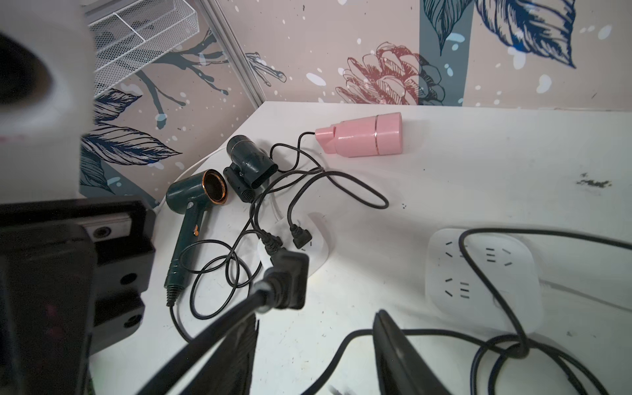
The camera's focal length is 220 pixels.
Q: If you swept your gaze across the photo from one side edge to the other, which edge, right or left, should you start from to reach the white power strip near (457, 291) as late as possible?
A: left
Q: Switching this landscape shot to portrait by rotating it 90 degrees to the left, is the black plug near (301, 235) below or above the white power strip?
A: below
Q: If the camera focused exactly on the white power strip, would the pink blow dryer be blurred because it lies behind the focus or in front of the focus?
A: behind the focus
Q: If the image is read out row by row starting from the top, is the pink blow dryer reached before the white power strip?
A: yes
Q: If the pink blow dryer were removed, would the number of items to the left of the gripper, from the camera's view, go down?
A: no
